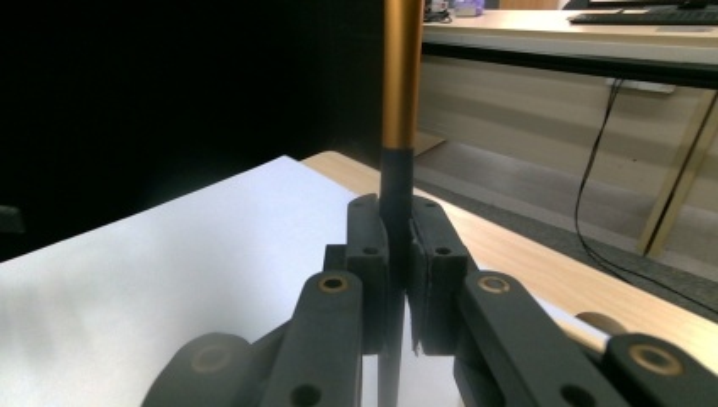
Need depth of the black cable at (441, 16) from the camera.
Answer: approximately 65.2 inches
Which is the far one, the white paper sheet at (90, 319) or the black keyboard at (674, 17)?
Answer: the black keyboard
